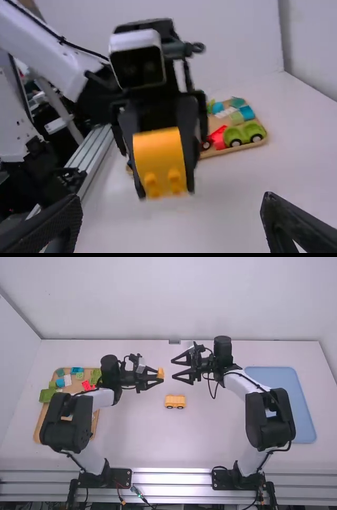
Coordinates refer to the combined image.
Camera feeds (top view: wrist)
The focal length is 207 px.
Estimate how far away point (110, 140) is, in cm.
74.0
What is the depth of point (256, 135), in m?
0.48
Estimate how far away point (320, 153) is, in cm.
40.5
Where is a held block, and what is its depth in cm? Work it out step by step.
Location: (159, 162)
Opposite edges: (154, 130), (165, 195)
Size in the image = sqrt((165 - 154)^2 + (195 - 130)^2) = 66 px
True size ≈ 4.6 cm
Depth = focal length * true size / size in the image = 207 * 4.6 / 66 = 14.4 cm
